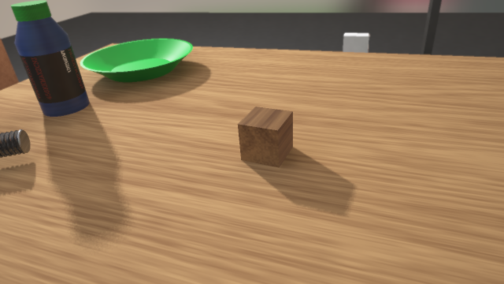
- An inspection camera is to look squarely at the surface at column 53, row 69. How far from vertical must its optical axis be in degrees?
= 90
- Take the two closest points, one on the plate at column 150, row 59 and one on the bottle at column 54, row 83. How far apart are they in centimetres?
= 2.5
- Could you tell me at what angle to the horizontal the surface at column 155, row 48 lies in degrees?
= 36
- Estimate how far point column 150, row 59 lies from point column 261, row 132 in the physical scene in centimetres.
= 31.2
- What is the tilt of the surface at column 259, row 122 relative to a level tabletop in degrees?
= 0
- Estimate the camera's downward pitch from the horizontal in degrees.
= 30
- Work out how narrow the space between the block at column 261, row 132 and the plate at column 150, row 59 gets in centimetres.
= 18.1
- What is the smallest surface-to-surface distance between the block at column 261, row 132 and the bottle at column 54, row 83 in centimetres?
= 20.2
